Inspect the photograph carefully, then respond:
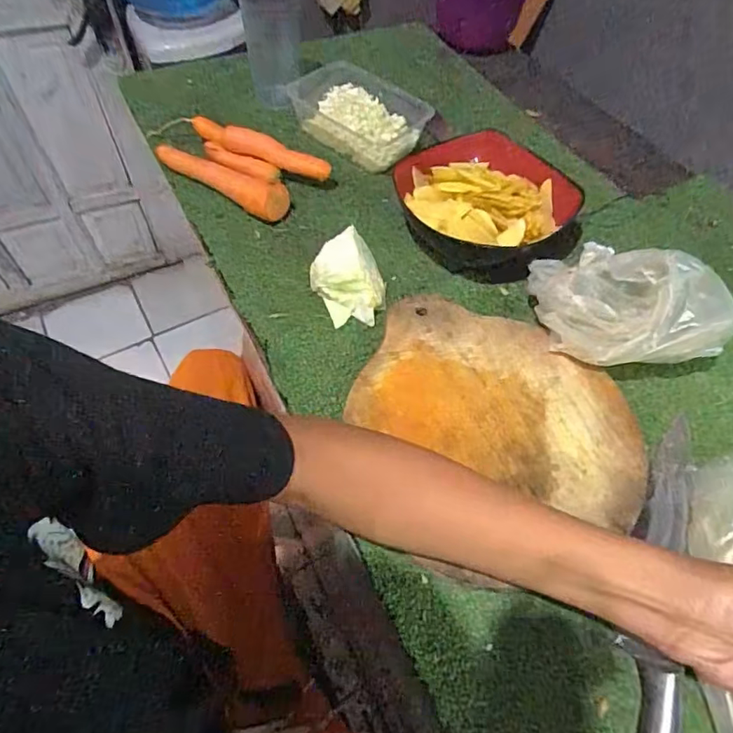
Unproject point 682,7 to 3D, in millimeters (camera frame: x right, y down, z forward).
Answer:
(615, -699, 1014)

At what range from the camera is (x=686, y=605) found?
0.938 ft

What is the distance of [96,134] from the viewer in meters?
1.402

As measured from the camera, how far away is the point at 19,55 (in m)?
1.224

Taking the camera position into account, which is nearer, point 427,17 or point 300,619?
point 300,619

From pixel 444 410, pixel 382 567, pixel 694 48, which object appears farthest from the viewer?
pixel 694 48

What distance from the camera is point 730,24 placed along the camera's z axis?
3.325 ft

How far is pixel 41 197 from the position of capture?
1.502 m

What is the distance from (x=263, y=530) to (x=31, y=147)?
136.2 cm

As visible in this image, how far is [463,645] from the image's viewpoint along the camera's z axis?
0.354 m

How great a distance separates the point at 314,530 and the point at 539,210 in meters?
0.416

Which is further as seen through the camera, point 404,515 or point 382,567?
point 382,567

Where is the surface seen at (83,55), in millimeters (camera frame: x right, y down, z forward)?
(-695, -765, 1281)

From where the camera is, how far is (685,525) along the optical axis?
38.0cm

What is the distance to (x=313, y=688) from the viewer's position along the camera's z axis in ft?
1.642

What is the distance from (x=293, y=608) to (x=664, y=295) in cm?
45.4

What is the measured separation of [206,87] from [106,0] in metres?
0.760

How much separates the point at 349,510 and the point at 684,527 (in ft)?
0.808

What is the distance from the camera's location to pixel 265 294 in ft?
1.736

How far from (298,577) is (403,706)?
6.14 inches

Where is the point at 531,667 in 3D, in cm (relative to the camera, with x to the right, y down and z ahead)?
(11.0, 20.1, 34.7)

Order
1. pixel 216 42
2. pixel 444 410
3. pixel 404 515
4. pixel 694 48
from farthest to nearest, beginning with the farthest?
1. pixel 216 42
2. pixel 694 48
3. pixel 444 410
4. pixel 404 515
